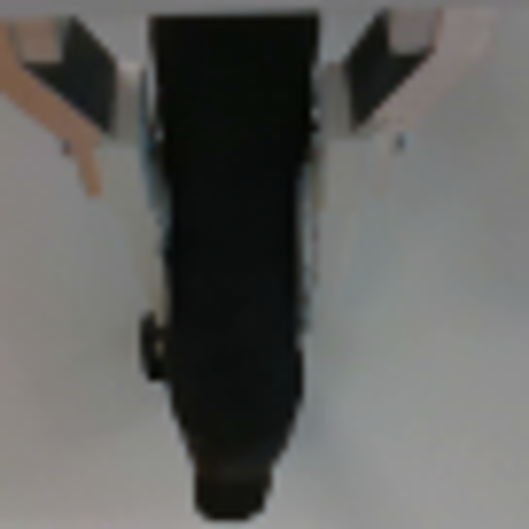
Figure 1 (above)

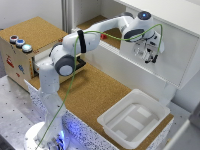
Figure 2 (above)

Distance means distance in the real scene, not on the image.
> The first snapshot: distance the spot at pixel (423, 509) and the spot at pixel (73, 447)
The spot at pixel (423, 509) and the spot at pixel (73, 447) are 0.143 m apart.
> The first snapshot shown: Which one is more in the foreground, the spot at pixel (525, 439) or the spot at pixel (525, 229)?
Between the spot at pixel (525, 229) and the spot at pixel (525, 439), the nearer to the camera turns out to be the spot at pixel (525, 229).
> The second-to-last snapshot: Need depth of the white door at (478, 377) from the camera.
The camera's distance to the white door at (478, 377) comes out to 0.294 m.
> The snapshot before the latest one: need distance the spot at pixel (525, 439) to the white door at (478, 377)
The spot at pixel (525, 439) and the white door at (478, 377) are 0.037 m apart.
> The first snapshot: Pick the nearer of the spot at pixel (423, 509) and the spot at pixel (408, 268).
In the depth comparison of the spot at pixel (423, 509) and the spot at pixel (408, 268), the closer one is the spot at pixel (408, 268).
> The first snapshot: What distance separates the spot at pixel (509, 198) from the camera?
Seen from the camera, the spot at pixel (509, 198) lies at a depth of 0.253 m.
